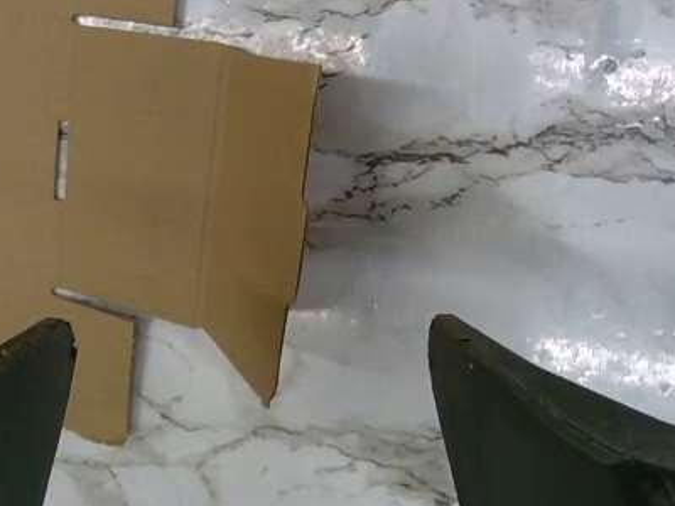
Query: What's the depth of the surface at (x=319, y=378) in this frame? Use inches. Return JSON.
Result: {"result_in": 9.4}
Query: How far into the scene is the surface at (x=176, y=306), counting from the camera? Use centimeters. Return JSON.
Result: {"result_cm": 24.3}
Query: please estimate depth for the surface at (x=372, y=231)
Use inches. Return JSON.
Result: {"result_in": 8.8}
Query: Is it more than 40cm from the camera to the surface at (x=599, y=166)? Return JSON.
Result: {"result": false}
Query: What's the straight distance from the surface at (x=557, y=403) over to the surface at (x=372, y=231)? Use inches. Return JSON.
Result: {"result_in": 5.2}
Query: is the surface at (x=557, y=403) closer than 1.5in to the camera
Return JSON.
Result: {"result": false}
